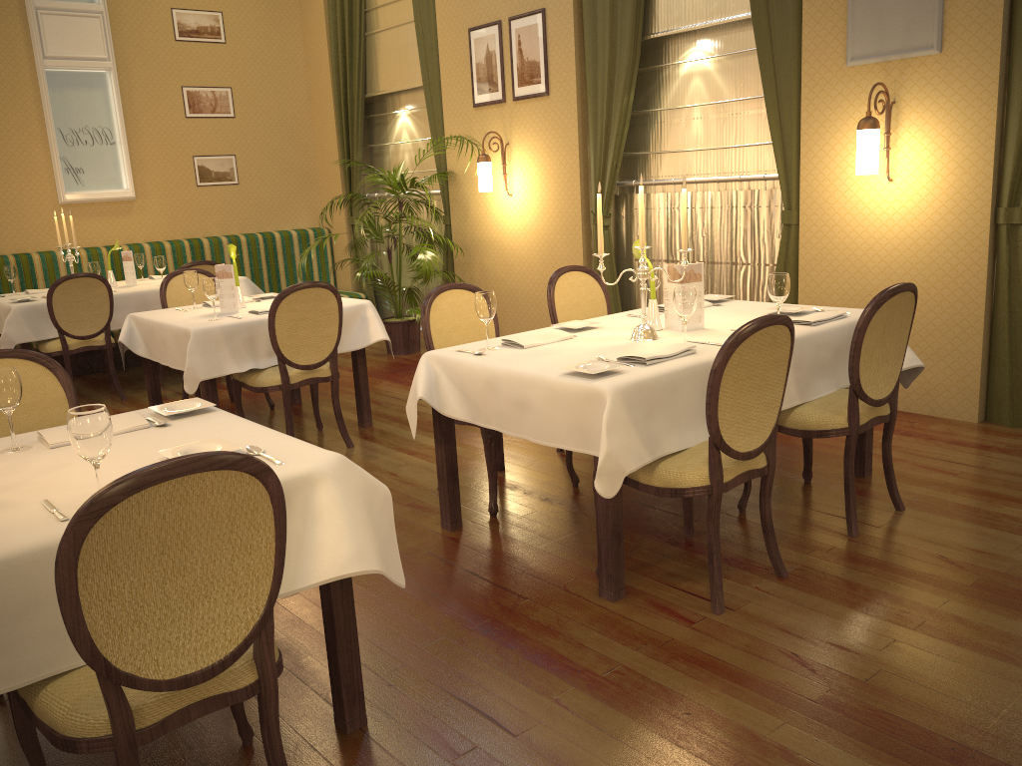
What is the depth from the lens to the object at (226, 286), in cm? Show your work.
Edges: (223, 263), (230, 314)
Actual span across the view ≈ 29.5 cm
Apparent span = √((230 - 223)² + (314 - 263)²) = 51 px
Focal length ≈ 890 px
Distance = focal length · actual span / apparent span = 890 · 29.5 / 51 = 514.8 cm
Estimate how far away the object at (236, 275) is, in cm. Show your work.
Edges: (231, 244), (241, 306)
Actual span across the view ≈ 37.9 cm
Apparent span = √((241 - 231)² + (306 - 244)²) = 63 px
Distance = focal length · actual span / apparent span = 890 · 37.9 / 63 = 535.4 cm
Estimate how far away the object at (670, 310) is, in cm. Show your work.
Edges: (677, 263), (679, 331)
Actual span across the view ≈ 28.1 cm
Apparent span = √((679 - 677)² + (331 - 263)²) = 68 px
Distance = focal length · actual span / apparent span = 890 · 28.1 / 68 = 367.8 cm
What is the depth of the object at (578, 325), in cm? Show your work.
Edges: (554, 328), (592, 323)
Actual span across the view ≈ 16.9 cm
Apparent span = √((592 - 554)² + (328 - 323)²) = 38 px
Distance = focal length · actual span / apparent span = 890 · 16.9 / 38 = 395.8 cm
